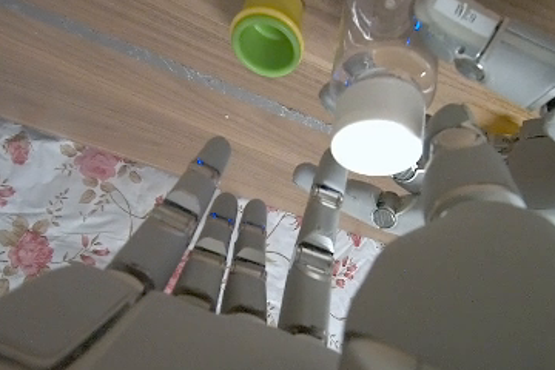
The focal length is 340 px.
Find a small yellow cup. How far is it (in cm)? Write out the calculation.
Position in the image: (265, 26)
Edge pixels: (232, 27), (299, 27)
Size in pixels = 299 − 232 = 67 px
True size ≈ 4.6 cm
Distance from the camera = focal length × true size / size in pixels = 340 × 4.6 / 67 = 23.3 cm
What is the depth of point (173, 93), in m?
0.372
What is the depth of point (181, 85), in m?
0.358
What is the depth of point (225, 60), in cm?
31.6
